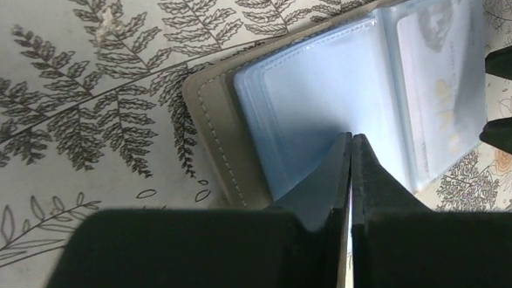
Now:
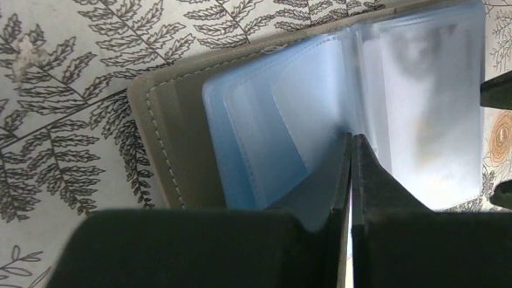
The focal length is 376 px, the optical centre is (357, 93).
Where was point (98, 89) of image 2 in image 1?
[160, 60]
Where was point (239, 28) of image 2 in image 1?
[280, 18]
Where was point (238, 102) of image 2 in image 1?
[275, 84]
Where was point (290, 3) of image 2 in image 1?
[325, 0]
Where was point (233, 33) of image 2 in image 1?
[274, 22]
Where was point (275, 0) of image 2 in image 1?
out of view
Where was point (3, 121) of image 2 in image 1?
[82, 80]
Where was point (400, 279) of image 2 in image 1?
on the gripper
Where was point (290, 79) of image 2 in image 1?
[321, 69]
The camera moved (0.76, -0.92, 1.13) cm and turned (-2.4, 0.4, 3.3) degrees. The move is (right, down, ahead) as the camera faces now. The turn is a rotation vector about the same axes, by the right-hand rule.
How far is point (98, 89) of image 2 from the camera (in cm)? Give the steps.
Match in image 1: (160, 60)
Lens distortion: small
With the camera's turn undone = (160, 60) rotated by (2.4, -0.4, -3.3) degrees = (154, 56)
Disparity in x = 154 - 98 = 56 px
Pixels from centre = 154 - 357 = -203 px
Depth = (focal length * move right - pixels from centre * move ahead) / disparity = (376 * 0.76 - (-203) * 1.13) / 56 = (285.76 - (-229.39)) / 56 = 515.15 / 56 = 9.2 cm
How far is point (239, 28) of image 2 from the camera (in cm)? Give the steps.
Match in image 1: (280, 18)
Lens distortion: small
With the camera's turn undone = (280, 18) rotated by (2.4, -0.4, -3.3) degrees = (272, 6)
Disparity in x = 272 - 239 = 33 px
Pixels from centre = 272 - 357 = -85 px
Depth = (focal length * move right - pixels from centre * move ahead) / disparity = (376 * 0.76 - (-85) * 1.13) / 33 = (285.76 - (-96.05)) / 33 = 381.81 / 33 = 11.6 cm
